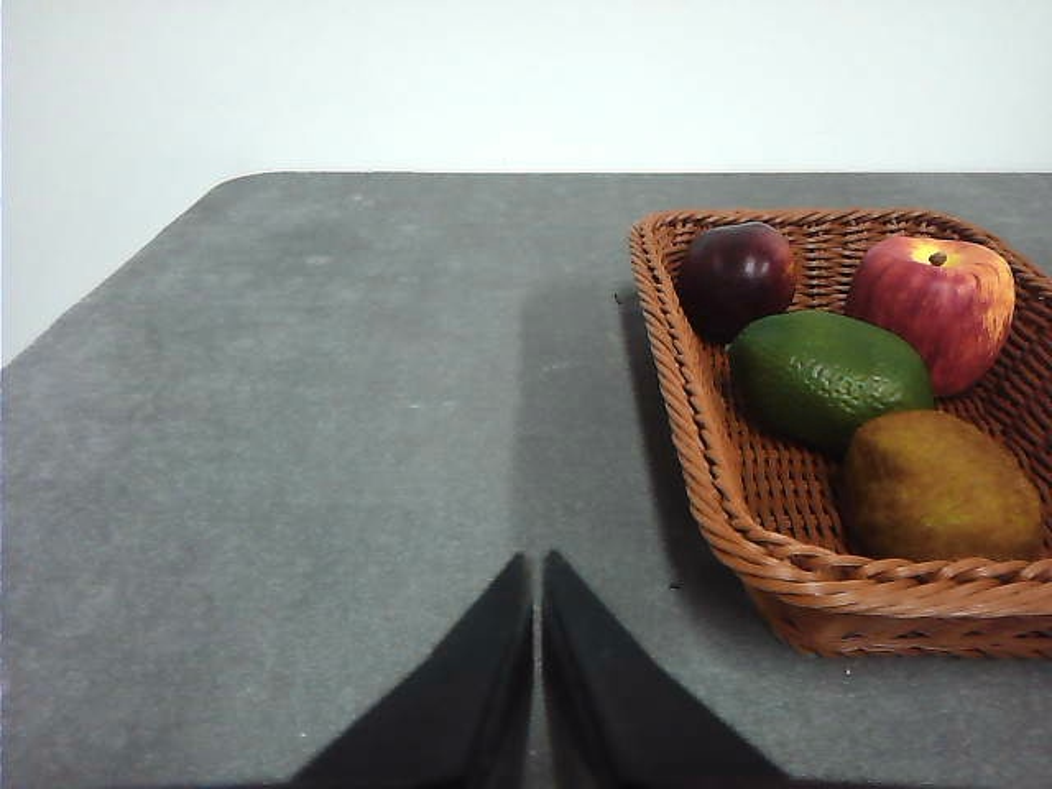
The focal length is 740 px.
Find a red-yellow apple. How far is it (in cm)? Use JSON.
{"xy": [931, 304], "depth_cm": 32.5}
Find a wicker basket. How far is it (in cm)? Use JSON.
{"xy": [724, 477], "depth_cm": 22.9}
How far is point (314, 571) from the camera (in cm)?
28.0
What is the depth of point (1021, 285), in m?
0.358
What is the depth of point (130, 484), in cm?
32.1
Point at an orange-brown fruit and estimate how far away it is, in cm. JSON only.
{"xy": [942, 489], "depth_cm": 23.8}
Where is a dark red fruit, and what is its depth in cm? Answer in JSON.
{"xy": [737, 280], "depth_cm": 37.4}
